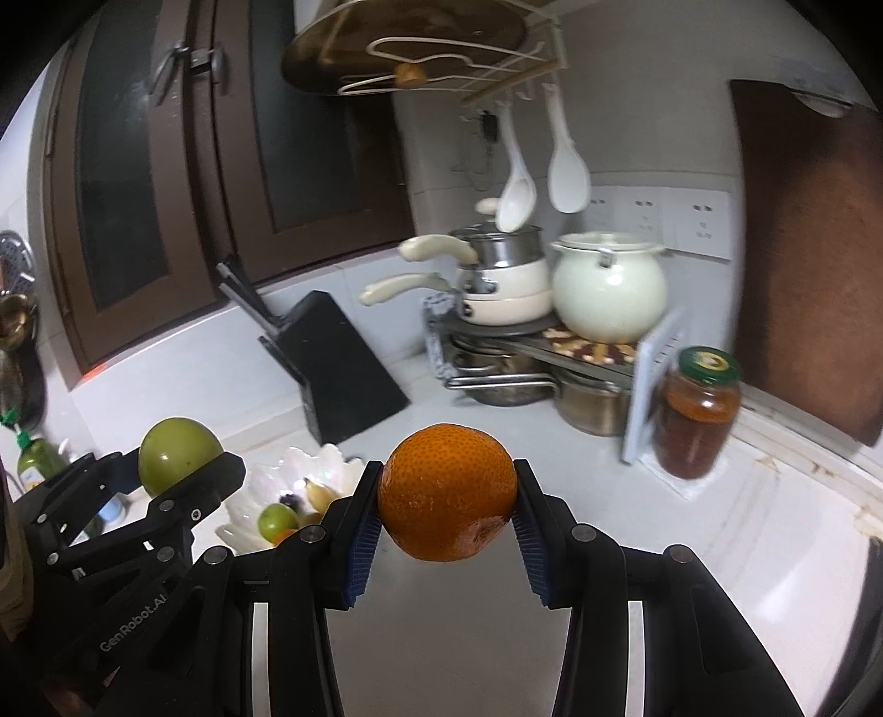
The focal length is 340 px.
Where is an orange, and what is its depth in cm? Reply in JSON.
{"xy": [448, 483], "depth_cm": 8.8}
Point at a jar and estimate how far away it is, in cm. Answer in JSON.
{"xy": [700, 401], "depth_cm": 28.4}
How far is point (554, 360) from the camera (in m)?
0.400
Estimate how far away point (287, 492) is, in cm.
40.1
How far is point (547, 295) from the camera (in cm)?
48.0
